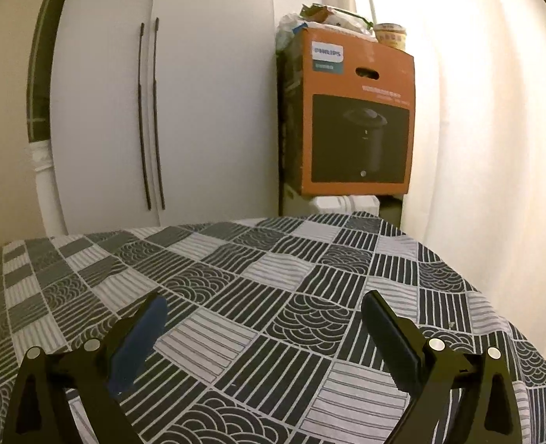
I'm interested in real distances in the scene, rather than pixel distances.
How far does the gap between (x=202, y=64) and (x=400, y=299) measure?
92.6 centimetres

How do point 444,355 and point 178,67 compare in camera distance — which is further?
point 178,67

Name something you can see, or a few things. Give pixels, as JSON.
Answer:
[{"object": "pale curtain", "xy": [482, 141]}]

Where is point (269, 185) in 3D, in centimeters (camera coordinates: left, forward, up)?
(1.5, 96.9, 14.7)

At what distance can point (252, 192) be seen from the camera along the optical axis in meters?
0.964

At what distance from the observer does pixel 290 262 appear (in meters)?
0.339

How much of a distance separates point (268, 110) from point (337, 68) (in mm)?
339

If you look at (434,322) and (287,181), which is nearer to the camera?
(434,322)

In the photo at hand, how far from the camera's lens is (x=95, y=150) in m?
0.752

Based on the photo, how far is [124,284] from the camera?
275mm

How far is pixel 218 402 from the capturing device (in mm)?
142

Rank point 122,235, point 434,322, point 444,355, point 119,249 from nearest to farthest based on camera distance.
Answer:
point 444,355, point 434,322, point 119,249, point 122,235

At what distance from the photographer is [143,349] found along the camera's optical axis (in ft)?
0.253

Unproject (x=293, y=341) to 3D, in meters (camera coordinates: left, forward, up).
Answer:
(-0.020, 0.205, -0.110)

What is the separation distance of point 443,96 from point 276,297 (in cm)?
79.4

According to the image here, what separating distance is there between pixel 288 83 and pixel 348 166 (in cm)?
35.9

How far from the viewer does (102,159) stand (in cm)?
77.4

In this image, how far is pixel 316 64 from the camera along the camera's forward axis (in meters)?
0.581
